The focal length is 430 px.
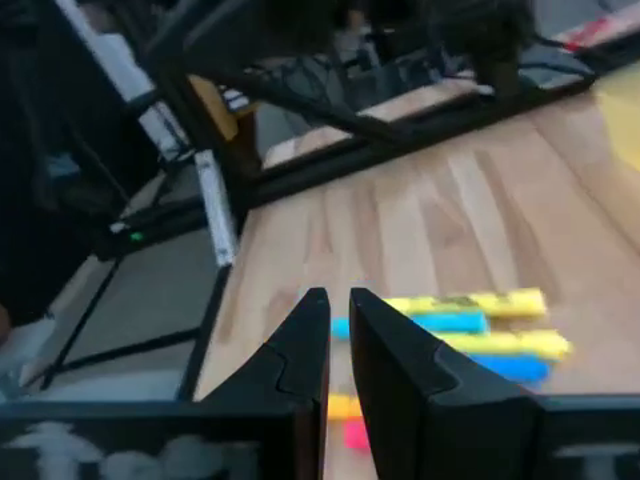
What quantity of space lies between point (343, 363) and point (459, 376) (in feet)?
0.980

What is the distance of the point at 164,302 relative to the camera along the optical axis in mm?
2135

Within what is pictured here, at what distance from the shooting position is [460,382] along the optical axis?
6.3 centimetres

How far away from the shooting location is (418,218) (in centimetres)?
45.3

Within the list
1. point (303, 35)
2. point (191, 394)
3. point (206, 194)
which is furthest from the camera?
point (206, 194)

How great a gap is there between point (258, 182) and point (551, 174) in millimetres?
380

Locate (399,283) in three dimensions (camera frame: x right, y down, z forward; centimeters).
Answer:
(7.1, 3.9, 39.3)

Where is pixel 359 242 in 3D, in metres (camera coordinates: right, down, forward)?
(0.041, 0.002, 0.464)

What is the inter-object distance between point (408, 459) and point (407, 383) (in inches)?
0.48

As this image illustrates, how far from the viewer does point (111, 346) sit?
2.034 metres

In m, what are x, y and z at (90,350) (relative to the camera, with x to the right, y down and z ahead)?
(-1.132, 0.541, 2.092)

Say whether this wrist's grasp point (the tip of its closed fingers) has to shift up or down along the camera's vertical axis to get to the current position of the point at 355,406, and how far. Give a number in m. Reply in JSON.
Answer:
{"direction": "down", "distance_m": 0.099}

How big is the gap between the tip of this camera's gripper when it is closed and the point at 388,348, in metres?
0.035

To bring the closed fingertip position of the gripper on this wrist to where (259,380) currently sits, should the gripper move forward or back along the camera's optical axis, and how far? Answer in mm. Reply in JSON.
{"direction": "back", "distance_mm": 47}

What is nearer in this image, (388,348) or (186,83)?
(388,348)

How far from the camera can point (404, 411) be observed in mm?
69

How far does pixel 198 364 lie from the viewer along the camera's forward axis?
42.1 cm

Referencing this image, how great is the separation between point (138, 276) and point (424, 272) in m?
2.385

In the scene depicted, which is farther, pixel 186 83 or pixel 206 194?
pixel 206 194

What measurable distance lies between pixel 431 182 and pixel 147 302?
2028 mm

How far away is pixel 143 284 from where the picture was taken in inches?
93.12

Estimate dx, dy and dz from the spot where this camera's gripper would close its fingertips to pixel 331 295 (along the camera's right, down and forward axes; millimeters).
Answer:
(4, 35, 310)

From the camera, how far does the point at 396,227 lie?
17.94 inches

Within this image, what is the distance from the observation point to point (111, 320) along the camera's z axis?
7.286 feet

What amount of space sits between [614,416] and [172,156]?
11.672ft

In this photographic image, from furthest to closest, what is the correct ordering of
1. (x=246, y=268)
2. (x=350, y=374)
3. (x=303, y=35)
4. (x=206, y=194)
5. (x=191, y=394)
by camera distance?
(x=206, y=194)
(x=246, y=268)
(x=191, y=394)
(x=350, y=374)
(x=303, y=35)
